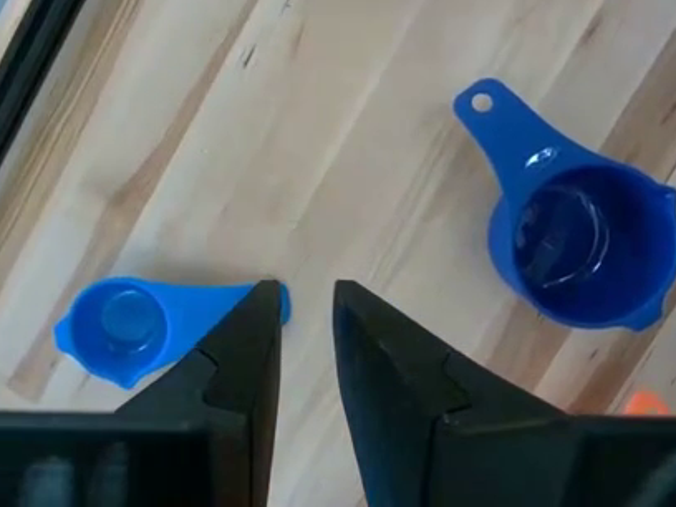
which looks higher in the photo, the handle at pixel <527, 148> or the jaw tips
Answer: The handle at pixel <527, 148>
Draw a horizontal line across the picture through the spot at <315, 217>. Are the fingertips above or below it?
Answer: Below
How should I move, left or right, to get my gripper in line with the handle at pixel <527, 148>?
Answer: Right
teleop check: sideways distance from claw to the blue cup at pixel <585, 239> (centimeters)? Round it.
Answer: Right 18 centimeters
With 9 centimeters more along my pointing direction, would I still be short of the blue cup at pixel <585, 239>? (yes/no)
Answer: Yes
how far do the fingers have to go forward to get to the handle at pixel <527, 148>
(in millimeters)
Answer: Roughly 171 millimeters
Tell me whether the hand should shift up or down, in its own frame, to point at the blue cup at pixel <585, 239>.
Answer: Down
